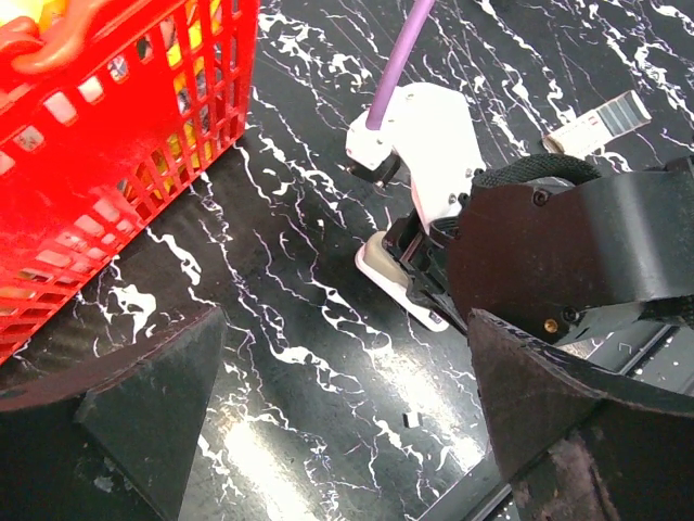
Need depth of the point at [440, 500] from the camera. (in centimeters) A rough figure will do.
About 36 centimeters.

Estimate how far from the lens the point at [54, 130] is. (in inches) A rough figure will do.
About 7 inches.

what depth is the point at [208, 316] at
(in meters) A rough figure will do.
About 0.14 meters.

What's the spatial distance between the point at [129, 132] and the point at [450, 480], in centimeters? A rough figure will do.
About 36 centimeters.

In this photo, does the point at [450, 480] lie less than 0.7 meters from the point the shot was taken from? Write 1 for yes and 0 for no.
1

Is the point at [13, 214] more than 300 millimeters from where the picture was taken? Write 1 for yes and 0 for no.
0

